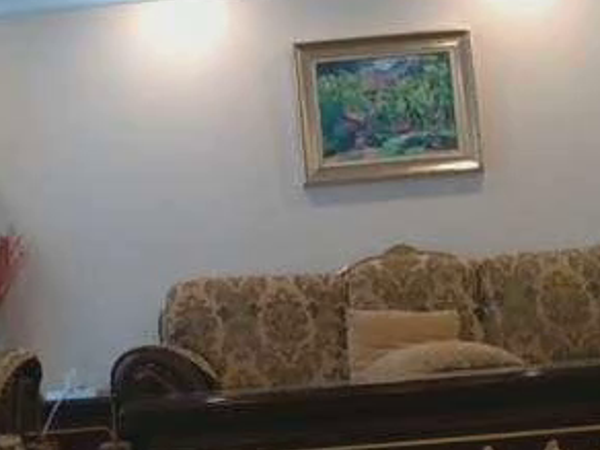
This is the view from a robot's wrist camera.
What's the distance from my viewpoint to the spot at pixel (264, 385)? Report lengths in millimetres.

3178

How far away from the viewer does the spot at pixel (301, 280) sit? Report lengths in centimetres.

338.6

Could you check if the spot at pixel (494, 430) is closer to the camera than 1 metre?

no

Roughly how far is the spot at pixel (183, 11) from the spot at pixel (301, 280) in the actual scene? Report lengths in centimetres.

143.5

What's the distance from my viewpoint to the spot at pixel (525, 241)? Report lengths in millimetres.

3747

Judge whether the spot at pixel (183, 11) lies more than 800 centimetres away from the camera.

no

